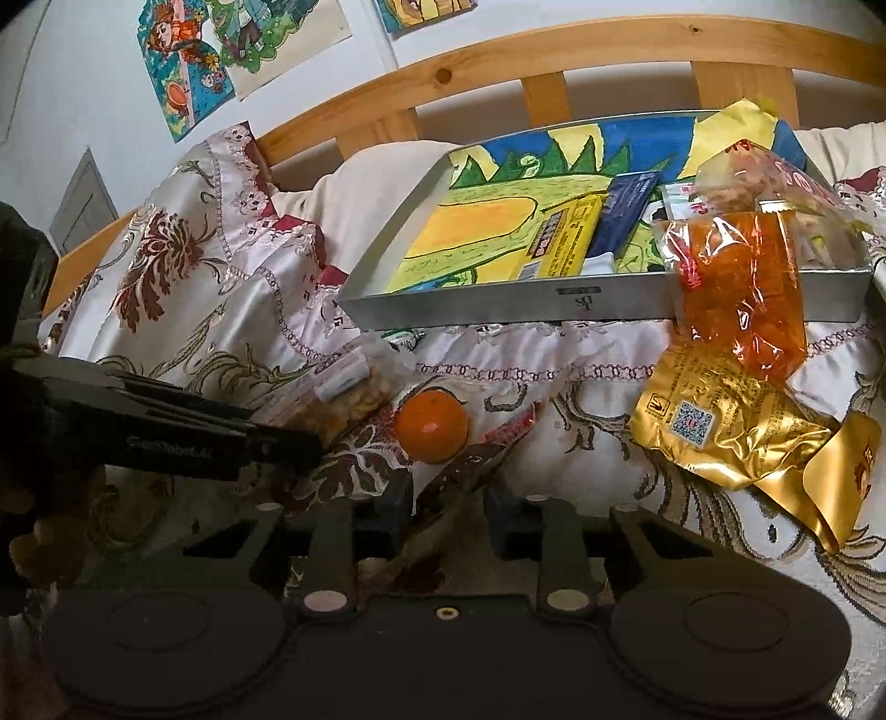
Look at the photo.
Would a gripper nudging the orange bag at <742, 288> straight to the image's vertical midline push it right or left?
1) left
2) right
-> 1) left
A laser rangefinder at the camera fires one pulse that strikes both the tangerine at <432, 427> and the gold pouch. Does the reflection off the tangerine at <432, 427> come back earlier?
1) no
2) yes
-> 1) no
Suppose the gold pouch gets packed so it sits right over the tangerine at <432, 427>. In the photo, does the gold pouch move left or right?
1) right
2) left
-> 2) left
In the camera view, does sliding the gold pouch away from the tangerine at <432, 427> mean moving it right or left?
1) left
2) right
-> 2) right
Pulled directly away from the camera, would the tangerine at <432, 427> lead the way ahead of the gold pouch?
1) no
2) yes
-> 2) yes
